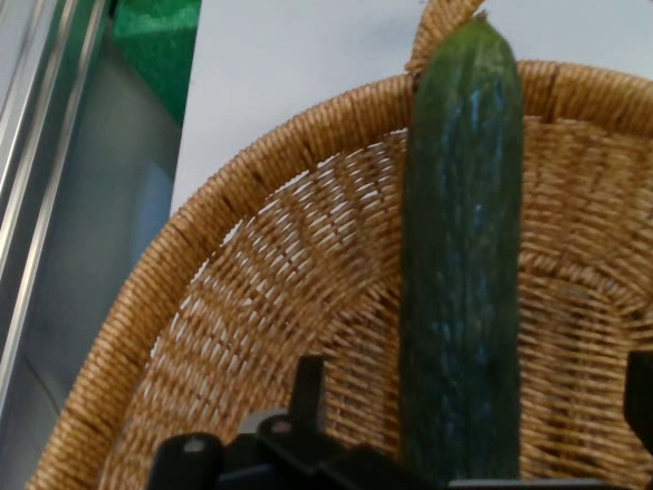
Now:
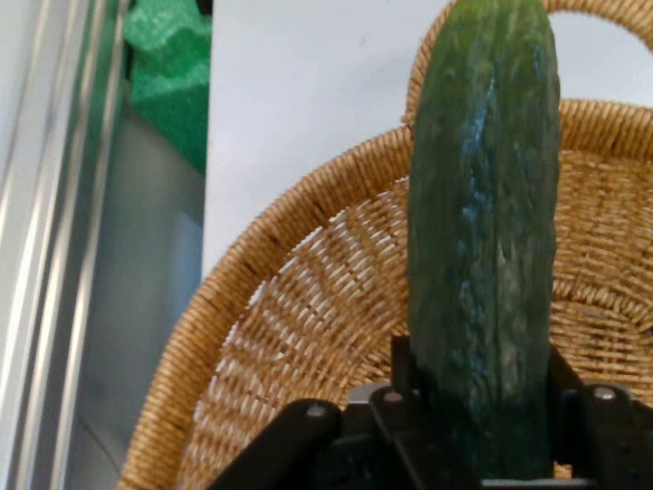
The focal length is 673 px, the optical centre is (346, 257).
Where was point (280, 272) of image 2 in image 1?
[259, 214]
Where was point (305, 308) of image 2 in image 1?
[280, 255]
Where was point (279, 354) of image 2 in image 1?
[248, 300]
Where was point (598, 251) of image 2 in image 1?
[588, 229]
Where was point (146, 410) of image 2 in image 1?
[101, 338]
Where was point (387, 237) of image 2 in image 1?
[374, 191]
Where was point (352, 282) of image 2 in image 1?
[332, 235]
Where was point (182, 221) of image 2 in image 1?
[152, 171]
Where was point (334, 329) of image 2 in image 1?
[308, 281]
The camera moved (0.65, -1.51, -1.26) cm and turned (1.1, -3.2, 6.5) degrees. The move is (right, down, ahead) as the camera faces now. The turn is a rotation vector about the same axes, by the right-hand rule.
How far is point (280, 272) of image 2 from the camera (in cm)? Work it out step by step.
In image 1: (259, 214)
Lens distortion: small
With the camera's turn undone = (259, 214) rotated by (-1.1, 3.2, -6.5) degrees = (293, 235)
Shift in y = 235 - 272 = -37 px
Pixels from centre = 235 - 257 = -22 px
Depth = (focal length * move down - pixels from centre * move ahead) / shift = (673 * (-1.51) - (-22) * (-1.26)) / (-37) = (-1016.23 - 27.72) / (-37) = -1043.95 / (-37) = 28.2 cm
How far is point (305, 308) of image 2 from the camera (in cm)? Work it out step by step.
In image 1: (280, 255)
Lens distortion: small
With the camera's turn undone = (280, 255) rotated by (-1.1, 3.2, -6.5) degrees = (319, 273)
Shift in y = 273 - 308 = -35 px
Pixels from centre = 273 - 257 = 16 px
Depth = (focal length * move down - pixels from centre * move ahead) / shift = (673 * (-1.51) - 16 * (-1.26)) / (-35) = (-1016.23 - (-20.16)) / (-35) = -996.07 / (-35) = 28.5 cm
